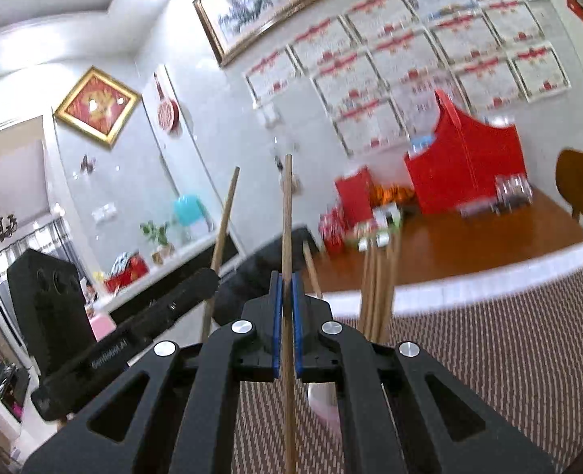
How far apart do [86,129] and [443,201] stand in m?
1.87

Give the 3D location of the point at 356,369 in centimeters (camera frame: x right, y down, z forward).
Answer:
(1.9, 3.8, 6.3)

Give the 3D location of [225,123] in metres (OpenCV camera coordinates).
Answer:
(-0.348, -0.596, 1.188)

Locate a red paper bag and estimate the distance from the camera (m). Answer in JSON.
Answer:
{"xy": [463, 166], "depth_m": 0.591}

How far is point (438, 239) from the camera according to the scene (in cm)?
57.3

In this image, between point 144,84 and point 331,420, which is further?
point 144,84

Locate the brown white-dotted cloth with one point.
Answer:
(487, 352)

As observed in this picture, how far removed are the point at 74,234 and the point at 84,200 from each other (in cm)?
20.9

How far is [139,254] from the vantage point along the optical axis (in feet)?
3.72

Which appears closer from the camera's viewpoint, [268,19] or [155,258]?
[268,19]

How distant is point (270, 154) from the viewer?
114.5cm

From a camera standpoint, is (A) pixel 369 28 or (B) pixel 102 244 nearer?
(A) pixel 369 28

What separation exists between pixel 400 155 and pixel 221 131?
916 mm

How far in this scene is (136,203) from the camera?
1320 mm

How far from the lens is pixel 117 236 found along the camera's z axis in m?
1.18

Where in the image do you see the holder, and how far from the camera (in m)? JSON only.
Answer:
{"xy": [322, 404], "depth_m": 0.199}

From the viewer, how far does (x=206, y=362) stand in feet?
0.21

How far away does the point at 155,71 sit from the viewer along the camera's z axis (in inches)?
47.40

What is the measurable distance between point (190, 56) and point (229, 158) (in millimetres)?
697

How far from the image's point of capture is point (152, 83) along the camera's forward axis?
125.6cm
